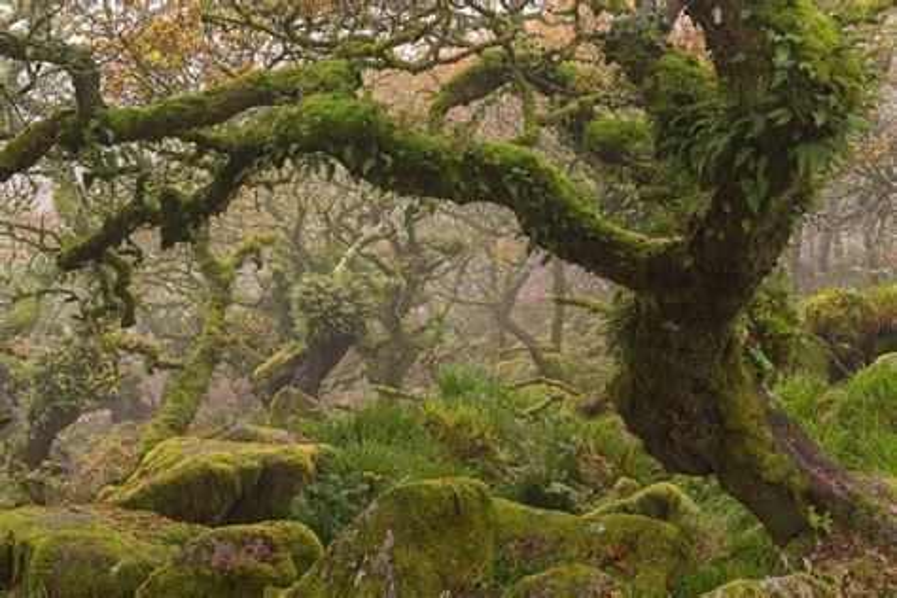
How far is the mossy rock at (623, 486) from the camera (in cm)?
899.2
